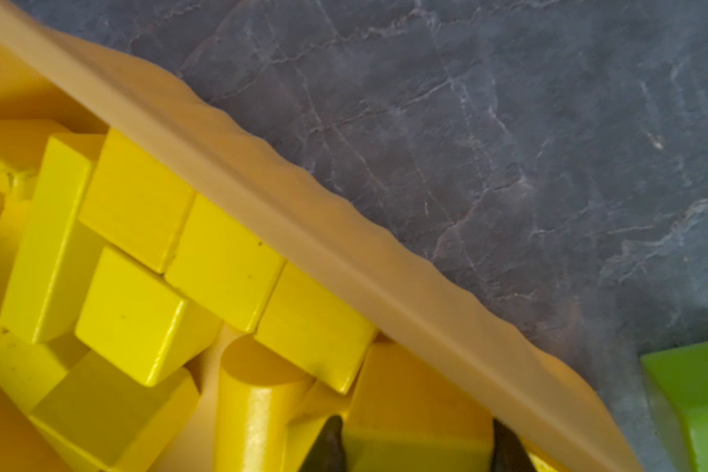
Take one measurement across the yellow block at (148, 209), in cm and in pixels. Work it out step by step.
Real span ≈ 2.8 cm
Endpoints: (95, 174), (180, 231)
Span in the image = √((180 - 95)² + (231 - 174)²) = 102 px
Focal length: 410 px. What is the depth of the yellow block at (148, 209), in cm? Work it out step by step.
Depth = focal length · real span / span in the image = 410 · 2.8 / 102 = 11.3 cm
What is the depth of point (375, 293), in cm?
6.6
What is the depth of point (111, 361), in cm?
12.1
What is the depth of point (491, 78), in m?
0.123
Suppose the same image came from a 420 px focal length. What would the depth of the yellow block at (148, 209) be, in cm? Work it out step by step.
Depth = focal length · real span / span in the image = 420 · 2.8 / 102 = 11.5 cm
